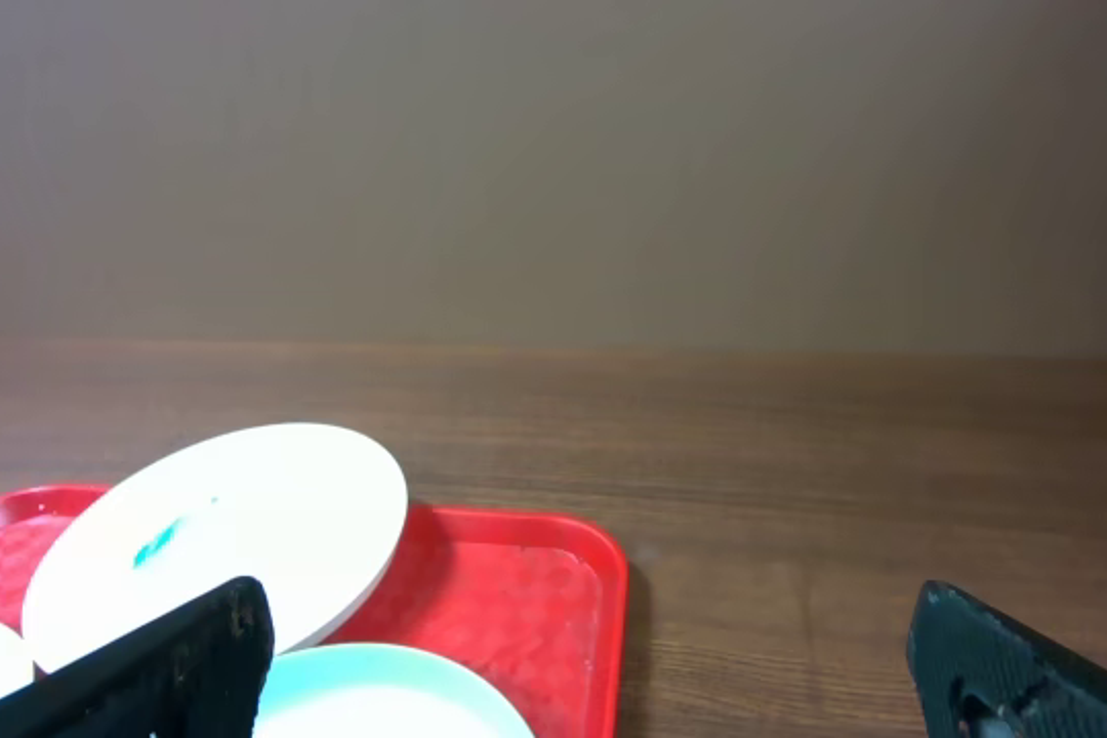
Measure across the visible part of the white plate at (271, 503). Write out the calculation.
Actual span ≈ 18.6 cm
Edge pixels: (44, 558), (401, 529)
Span in the image = √((401 − 44)² + (558 − 529)²) = 358 px
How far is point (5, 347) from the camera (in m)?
0.688
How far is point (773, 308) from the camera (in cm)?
59.2
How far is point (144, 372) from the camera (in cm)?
61.7
